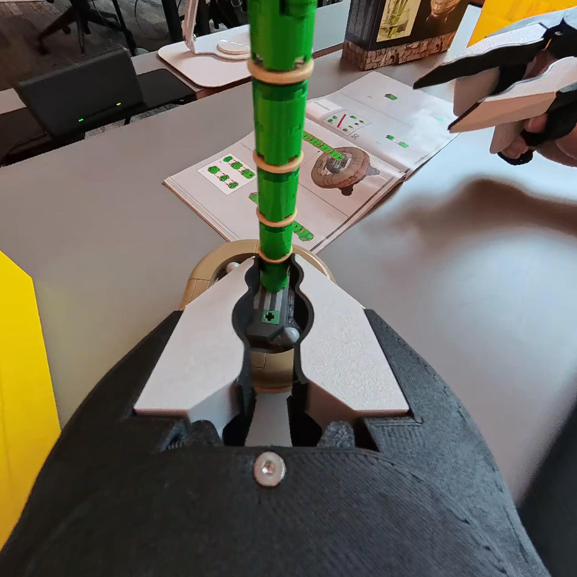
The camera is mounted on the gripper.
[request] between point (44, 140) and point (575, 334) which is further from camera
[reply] Farther: point (44, 140)
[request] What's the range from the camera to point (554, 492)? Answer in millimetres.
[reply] I'd estimate 157 mm.
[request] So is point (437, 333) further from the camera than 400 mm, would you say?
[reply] no
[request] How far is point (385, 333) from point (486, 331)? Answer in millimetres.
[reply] About 180 mm.
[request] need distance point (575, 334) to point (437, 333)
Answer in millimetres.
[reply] About 109 mm.
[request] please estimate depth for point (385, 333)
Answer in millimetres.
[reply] 87 mm.
